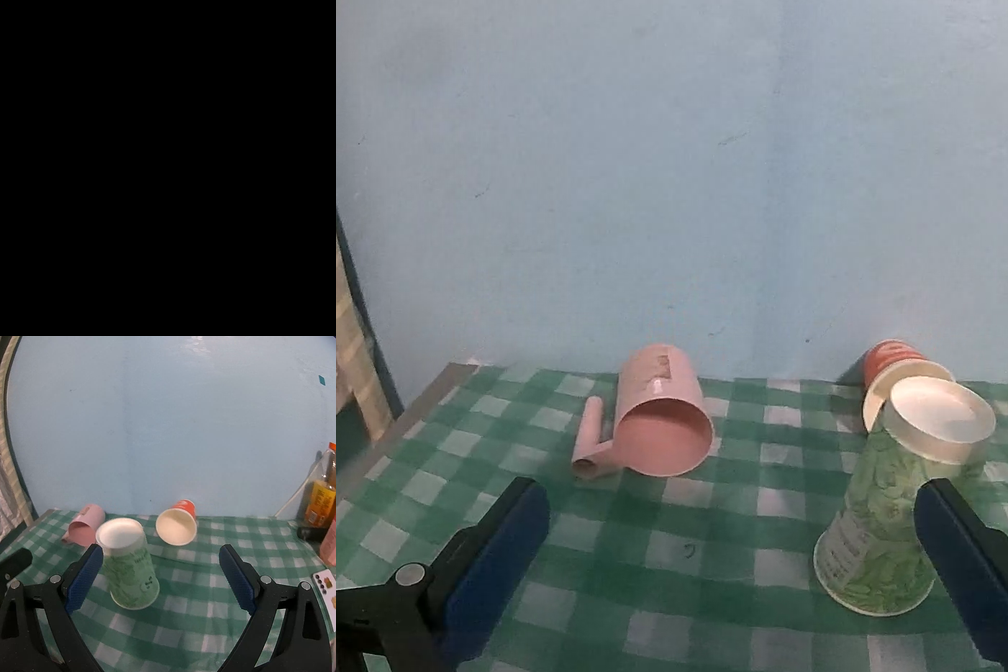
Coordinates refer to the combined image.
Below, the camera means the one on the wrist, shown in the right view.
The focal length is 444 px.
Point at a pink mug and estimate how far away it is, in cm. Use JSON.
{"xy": [661, 424], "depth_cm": 36.1}
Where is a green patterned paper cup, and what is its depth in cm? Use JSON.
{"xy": [884, 514], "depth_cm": 20.3}
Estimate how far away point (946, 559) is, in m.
0.084
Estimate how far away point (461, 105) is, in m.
0.332
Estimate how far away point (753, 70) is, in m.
0.334
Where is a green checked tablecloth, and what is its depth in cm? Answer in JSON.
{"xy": [704, 594], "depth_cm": 23.9}
